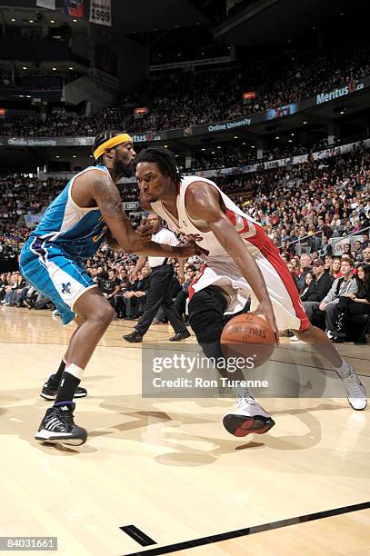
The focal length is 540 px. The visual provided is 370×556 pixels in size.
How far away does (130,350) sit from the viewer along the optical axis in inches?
242

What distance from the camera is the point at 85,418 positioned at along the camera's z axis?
324 centimetres

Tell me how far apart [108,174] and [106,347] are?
3.84m

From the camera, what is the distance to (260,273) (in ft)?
7.89

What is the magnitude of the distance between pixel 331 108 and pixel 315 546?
77.4 feet

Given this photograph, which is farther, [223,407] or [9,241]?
[9,241]

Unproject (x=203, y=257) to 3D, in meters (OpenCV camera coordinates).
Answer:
(0.11, -0.12, 3.18)

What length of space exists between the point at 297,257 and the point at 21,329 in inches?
205

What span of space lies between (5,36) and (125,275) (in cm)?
2759

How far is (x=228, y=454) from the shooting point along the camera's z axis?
252 centimetres

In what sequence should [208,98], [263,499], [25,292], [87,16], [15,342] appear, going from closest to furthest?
1. [263,499]
2. [15,342]
3. [25,292]
4. [87,16]
5. [208,98]

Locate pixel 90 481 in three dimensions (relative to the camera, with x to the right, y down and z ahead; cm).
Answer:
(-38, 82, 215)

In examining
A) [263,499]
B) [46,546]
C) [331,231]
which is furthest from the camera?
[331,231]

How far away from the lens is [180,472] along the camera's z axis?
2.26 m

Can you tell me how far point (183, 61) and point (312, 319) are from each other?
30.1 meters

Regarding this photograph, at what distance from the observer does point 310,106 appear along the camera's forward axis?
22531 mm

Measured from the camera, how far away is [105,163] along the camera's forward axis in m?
3.14

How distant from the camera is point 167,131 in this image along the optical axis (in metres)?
28.8

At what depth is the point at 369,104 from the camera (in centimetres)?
2206

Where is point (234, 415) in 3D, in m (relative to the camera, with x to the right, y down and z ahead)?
(0.23, 0.65, 2.54)

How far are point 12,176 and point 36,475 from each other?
34204 millimetres

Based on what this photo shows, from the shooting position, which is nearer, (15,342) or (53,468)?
(53,468)

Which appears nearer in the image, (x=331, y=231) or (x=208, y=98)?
(x=331, y=231)
